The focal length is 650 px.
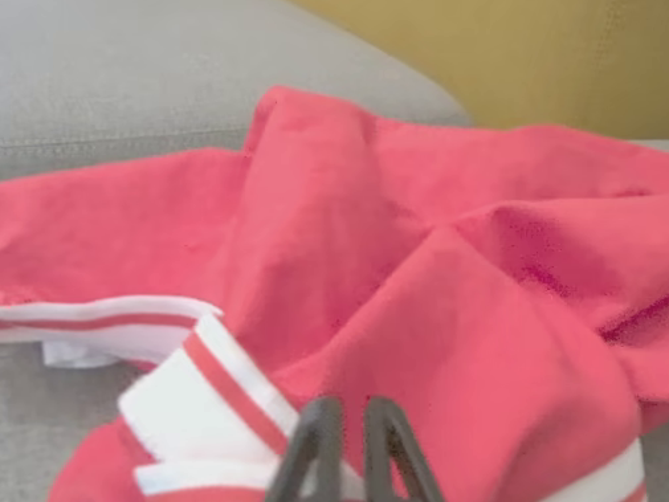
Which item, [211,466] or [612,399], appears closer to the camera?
[211,466]

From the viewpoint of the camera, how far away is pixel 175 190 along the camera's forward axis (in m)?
0.221

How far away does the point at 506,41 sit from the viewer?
73.9cm

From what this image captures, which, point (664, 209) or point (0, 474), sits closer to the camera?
point (0, 474)

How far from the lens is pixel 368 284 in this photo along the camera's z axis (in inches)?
6.34

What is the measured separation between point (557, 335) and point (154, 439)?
10.2 centimetres

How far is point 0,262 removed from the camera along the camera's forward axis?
190mm

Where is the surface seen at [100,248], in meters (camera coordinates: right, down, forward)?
(-0.072, 0.000, 0.203)

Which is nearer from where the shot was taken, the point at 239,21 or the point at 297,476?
the point at 297,476

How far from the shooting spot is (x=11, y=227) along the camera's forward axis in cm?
19.8

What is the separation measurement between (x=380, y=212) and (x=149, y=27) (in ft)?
1.922

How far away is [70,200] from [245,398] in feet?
0.414

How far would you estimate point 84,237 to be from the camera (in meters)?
0.203

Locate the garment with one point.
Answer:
(494, 260)

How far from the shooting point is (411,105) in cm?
67.3

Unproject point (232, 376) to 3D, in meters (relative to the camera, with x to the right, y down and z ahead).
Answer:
(-0.018, 0.022, 0.112)

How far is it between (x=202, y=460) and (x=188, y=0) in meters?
0.839

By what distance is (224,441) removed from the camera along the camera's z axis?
4.12 inches
